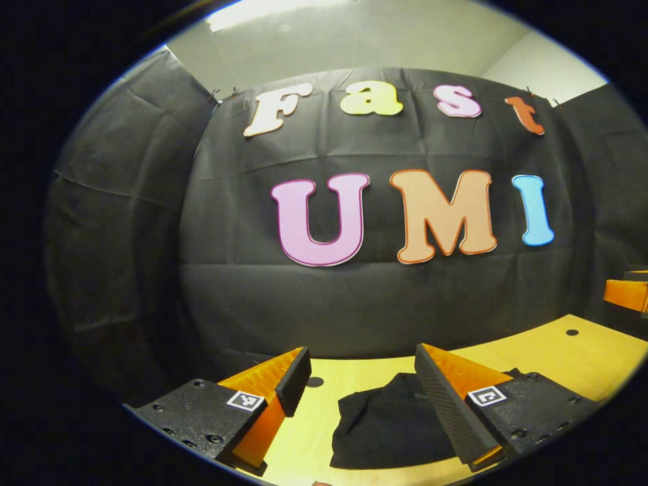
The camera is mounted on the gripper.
Find the distance between the spot at pixel column 394, row 185 and the camera. Measure in meters. Round it. Answer: 0.55 m.
Report the depth value at the spot at pixel column 319, row 355. Measure in meters. Round it. Answer: 0.58 m.
What's the range from the camera to the spot at pixel column 248, row 275, in meters? Round it. Answer: 0.63 m.
Checking: how far is the spot at pixel column 302, row 293 from my camera right now, in meters? Round it. Answer: 0.60 m.
Which is nearer to the camera, would you say: the spot at pixel column 477, row 194 or the spot at pixel column 393, row 384? Answer: The spot at pixel column 393, row 384.
depth from camera for the spot at pixel column 465, row 188
Measure in meters. Round it. Answer: 0.50 m.
I'm wondering how far the spot at pixel column 248, row 275 is from the spot at pixel column 465, row 188. Measure in meters. Round it. Answer: 0.72 m.
